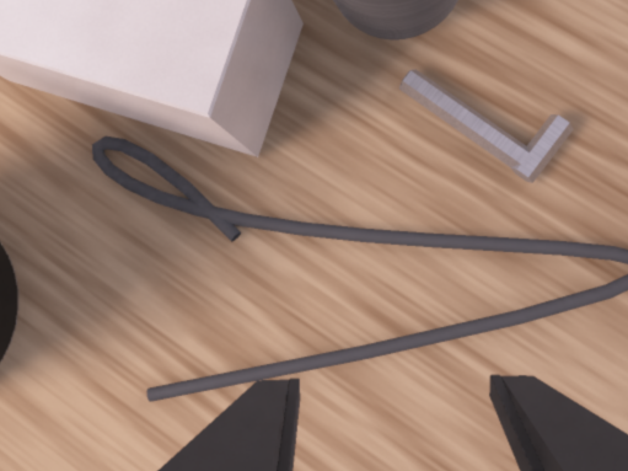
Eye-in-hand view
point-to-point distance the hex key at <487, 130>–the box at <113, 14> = 0.124 meters
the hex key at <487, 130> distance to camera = 0.255 meters
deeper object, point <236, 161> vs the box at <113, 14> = point <236, 161>
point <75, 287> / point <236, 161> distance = 0.075 meters
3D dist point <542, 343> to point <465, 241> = 0.042 meters
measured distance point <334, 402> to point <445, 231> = 0.069 meters
